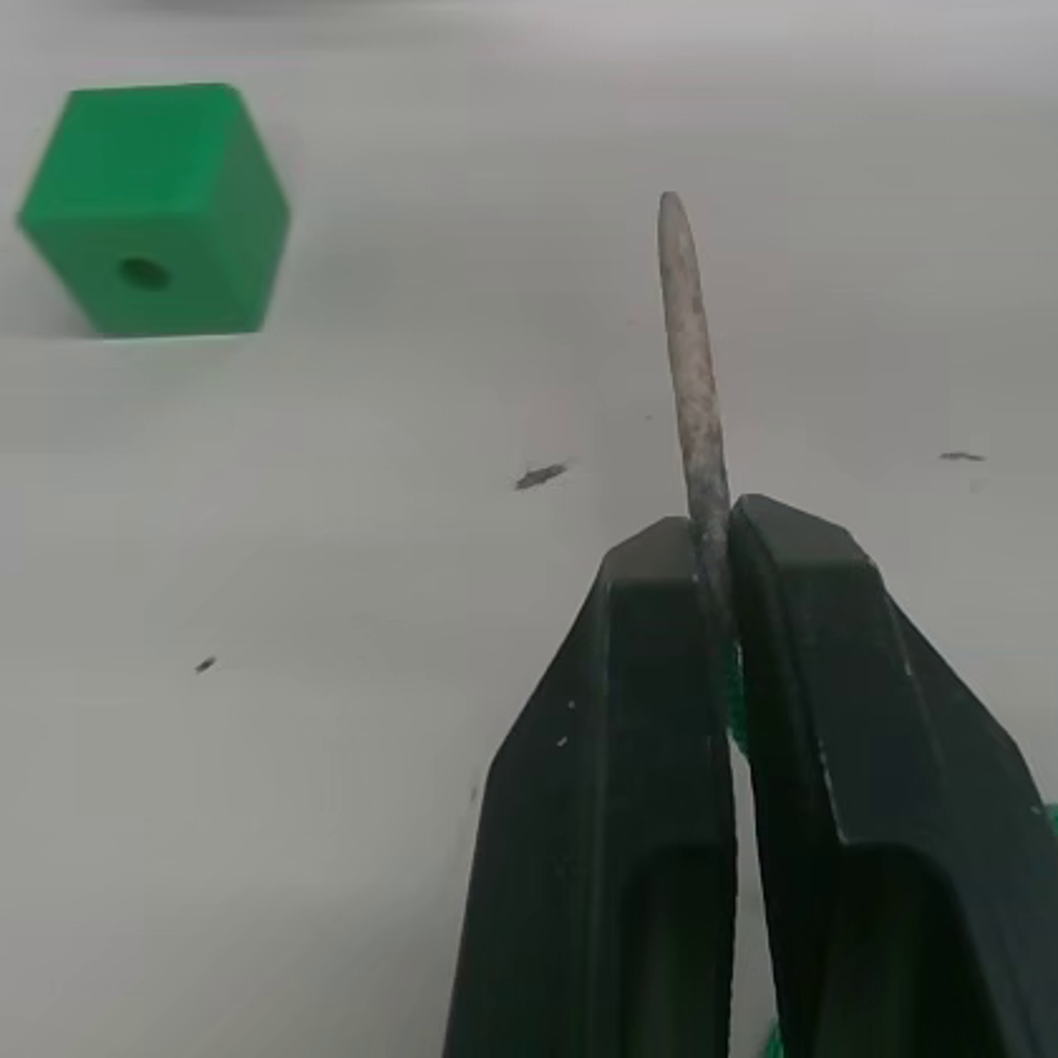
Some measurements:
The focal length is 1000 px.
The dark green holed cube is approximately 4.2 centimeters in width.
The z-distance from the camera to the dark green holed cube is 14.4 centimeters.
